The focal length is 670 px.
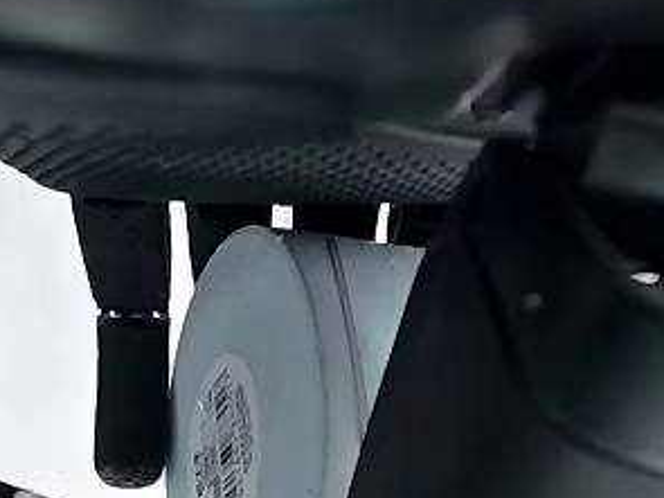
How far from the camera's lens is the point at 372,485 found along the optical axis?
5.9 centimetres

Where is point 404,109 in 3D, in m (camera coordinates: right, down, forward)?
(0.005, -0.010, 0.054)

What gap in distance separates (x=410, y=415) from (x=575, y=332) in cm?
1.7

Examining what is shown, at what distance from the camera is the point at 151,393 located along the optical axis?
0.14 m

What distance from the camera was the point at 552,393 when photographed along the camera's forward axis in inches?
1.71

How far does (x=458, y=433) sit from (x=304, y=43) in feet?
0.10

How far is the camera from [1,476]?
2.399 ft

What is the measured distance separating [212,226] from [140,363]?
3.3cm

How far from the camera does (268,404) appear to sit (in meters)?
0.10

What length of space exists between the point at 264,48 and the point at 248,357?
2.48 inches

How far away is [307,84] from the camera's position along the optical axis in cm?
5.2

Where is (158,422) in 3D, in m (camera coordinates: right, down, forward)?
(-0.036, 0.035, 0.133)

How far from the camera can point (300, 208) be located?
126mm

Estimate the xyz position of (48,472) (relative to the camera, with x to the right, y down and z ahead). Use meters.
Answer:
(-0.331, 0.255, 0.731)

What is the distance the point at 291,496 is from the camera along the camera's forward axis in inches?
3.31

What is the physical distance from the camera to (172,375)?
0.452 ft
